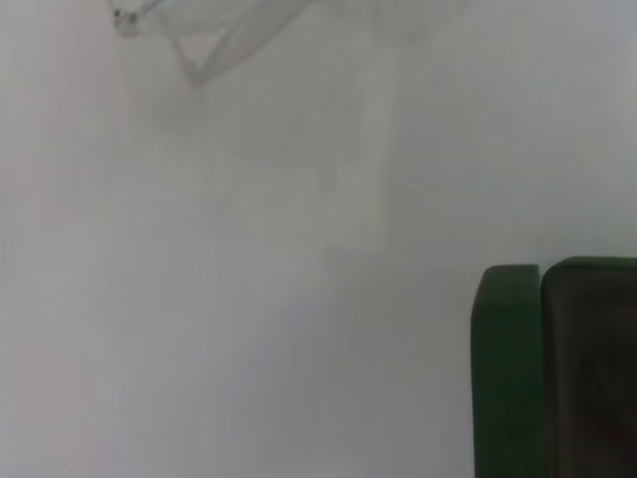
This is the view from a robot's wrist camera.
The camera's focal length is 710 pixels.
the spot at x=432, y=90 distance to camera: 25 centimetres
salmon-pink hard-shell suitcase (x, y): not in frame
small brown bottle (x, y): not in the image
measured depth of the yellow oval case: not visible
